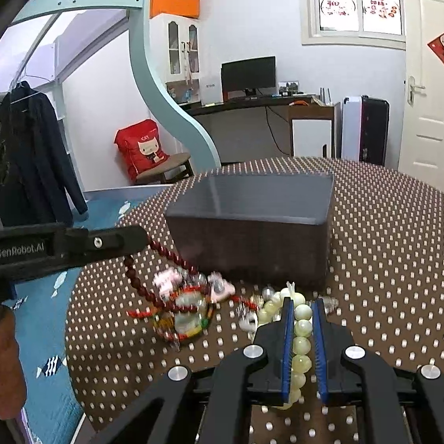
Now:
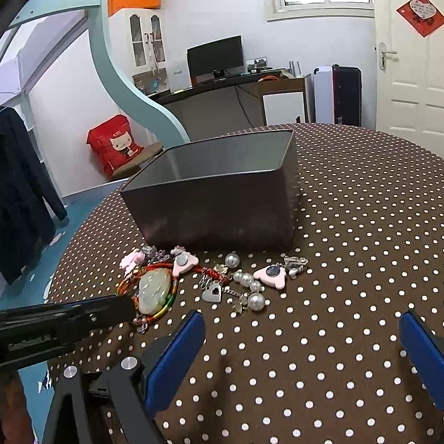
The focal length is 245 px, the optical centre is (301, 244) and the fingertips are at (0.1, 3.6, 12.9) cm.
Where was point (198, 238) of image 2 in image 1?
[236, 267]
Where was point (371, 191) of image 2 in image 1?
[396, 238]
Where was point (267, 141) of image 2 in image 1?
[310, 187]
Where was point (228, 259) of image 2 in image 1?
[266, 294]
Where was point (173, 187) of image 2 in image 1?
[218, 222]
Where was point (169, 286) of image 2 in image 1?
[205, 311]
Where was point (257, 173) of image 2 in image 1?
[303, 224]
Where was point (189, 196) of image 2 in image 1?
[232, 231]
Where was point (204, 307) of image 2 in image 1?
[240, 335]
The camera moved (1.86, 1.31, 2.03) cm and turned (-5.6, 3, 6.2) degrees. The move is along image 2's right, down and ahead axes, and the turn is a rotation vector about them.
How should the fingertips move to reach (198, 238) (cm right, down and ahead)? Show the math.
In image 1: (236, 267)
Lens distortion: too large to triangulate
Depth by eye: about 19.3 cm
Right of the camera: about -8.6 cm
Down from the camera: about -0.5 cm
Offset = (right, down, depth) - fingertips = (-8.6, -0.5, 19.3) - (0.1, 3.6, 12.9) = (-8.7, -4.1, 6.4) cm
Would the fingertips close on that exact spot? no
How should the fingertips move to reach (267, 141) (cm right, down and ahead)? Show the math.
In image 1: (310, 187)
Lens distortion: too large to triangulate
Depth by eye: about 22.4 cm
Right of the camera: about -3.3 cm
Down from the camera: about -10.1 cm
Offset = (right, down, depth) - fingertips = (-3.3, -10.1, 22.4) - (0.1, 3.6, 12.9) = (-3.4, -13.7, 9.5) cm
Would the fingertips close on that exact spot? no
